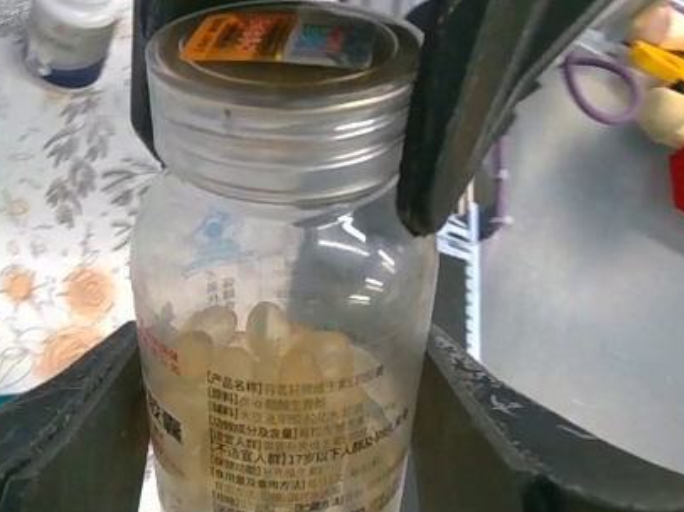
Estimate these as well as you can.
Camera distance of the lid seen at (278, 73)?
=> ~3.5 inches
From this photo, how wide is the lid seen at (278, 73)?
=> ~1.3 inches
